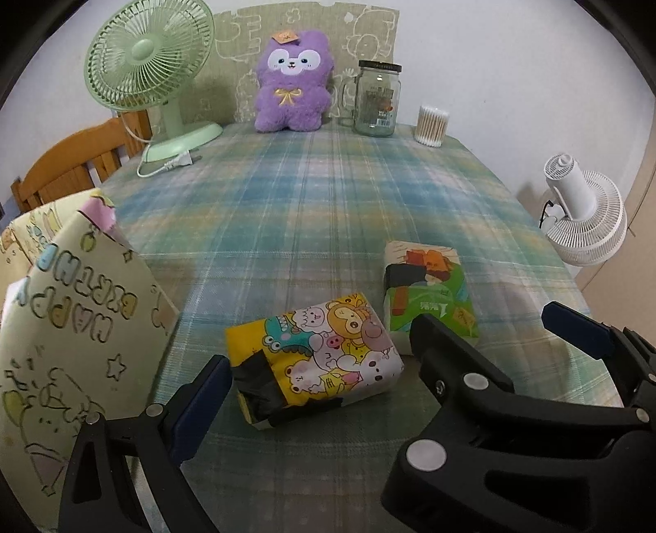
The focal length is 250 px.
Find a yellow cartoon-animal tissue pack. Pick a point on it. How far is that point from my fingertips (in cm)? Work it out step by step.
Where the fingertips would meet: at (330, 352), depth ≈ 13.1 cm
Yellow cartoon-animal tissue pack: at (316, 353), depth ≈ 10.6 cm
Forward = object depth - fingertip depth = 10.6 - 13.1 = -2.5 cm
Right of the fingertips ≈ -0.6 cm
Down from the fingertips ≈ -0.6 cm
Total distance = sqrt(forward^2 + right^2 + down^2) = sqrt((-2.5)^2 + (-0.6)^2 + (-0.6)^2) = 2.6 cm
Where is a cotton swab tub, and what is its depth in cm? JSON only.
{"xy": [431, 125], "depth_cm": 35.1}
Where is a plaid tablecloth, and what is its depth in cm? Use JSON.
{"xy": [328, 205], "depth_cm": 22.4}
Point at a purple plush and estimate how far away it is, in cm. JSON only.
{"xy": [292, 82], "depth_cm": 30.9}
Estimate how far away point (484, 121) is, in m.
0.412
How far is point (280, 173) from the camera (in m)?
0.266
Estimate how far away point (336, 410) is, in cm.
11.6
